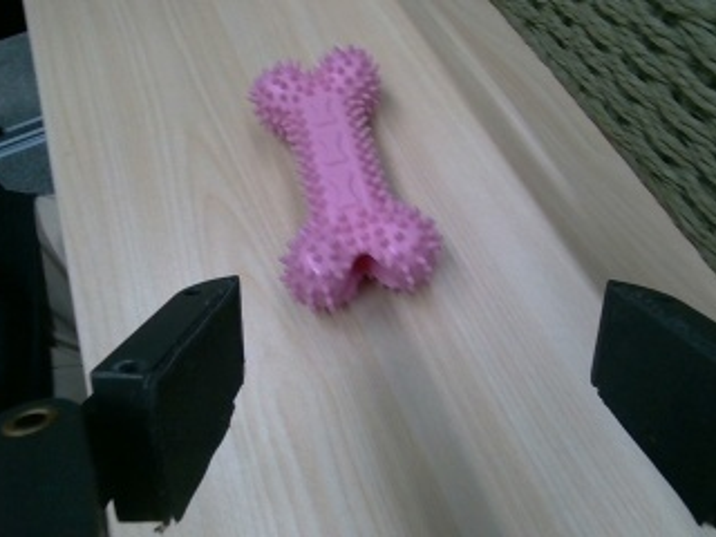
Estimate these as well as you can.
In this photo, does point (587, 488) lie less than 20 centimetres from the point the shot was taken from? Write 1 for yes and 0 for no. 1
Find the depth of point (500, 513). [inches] 6
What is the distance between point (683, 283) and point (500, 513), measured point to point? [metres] 0.11
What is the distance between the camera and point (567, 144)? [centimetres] 21
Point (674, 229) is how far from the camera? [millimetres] 185
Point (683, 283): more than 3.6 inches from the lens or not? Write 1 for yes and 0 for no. 1
